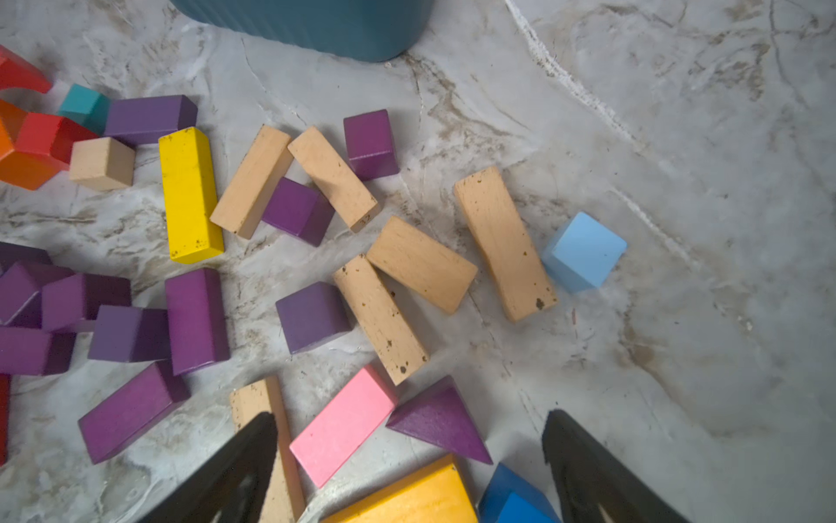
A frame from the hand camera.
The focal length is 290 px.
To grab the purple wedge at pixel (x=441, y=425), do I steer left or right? Right.
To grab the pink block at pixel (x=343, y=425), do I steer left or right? Left.
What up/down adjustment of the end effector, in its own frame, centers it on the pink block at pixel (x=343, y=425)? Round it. 7 cm down.
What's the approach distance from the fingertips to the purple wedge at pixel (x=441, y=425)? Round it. 4 cm.
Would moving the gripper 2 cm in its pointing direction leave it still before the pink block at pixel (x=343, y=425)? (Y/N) Y.
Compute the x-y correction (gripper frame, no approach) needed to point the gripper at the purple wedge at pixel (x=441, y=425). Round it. 1 cm to the right and 5 cm down.
